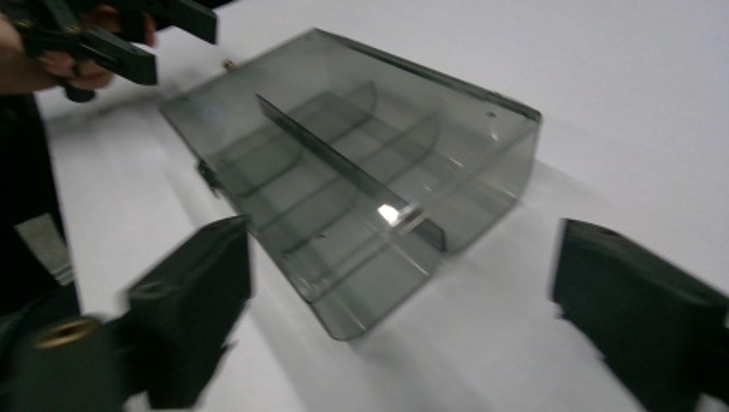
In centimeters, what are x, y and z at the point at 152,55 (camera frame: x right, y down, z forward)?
(-14.5, -10.3, 25.4)

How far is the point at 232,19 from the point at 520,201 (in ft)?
1.436

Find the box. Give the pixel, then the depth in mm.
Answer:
(344,162), 197 mm

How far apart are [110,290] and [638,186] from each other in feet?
0.911

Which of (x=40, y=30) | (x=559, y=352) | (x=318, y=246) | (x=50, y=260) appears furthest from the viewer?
(x=50, y=260)

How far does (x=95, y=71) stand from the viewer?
1.006 feet

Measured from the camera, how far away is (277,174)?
0.234 meters

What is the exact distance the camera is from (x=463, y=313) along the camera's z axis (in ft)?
0.510

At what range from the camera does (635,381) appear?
68 mm

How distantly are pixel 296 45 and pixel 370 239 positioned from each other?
15.9 cm

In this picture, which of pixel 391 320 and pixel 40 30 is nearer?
pixel 391 320

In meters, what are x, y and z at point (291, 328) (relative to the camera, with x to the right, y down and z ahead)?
(-0.032, 0.055, 0.166)

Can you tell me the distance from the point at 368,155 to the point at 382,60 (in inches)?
2.23

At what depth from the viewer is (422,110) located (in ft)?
0.713

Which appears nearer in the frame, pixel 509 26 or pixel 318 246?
pixel 318 246

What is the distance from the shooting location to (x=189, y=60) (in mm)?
402

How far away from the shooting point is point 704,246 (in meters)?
0.154

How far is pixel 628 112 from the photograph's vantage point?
0.714ft
